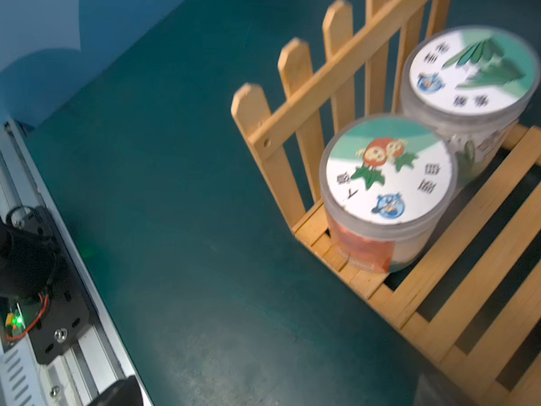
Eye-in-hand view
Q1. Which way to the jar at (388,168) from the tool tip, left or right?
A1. I'm going with right.

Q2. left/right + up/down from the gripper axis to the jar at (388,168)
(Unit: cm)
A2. You'd move 7.3 centimeters to the right and 3.2 centimeters up.

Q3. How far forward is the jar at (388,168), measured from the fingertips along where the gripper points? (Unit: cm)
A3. Approx. 13.1 centimeters.

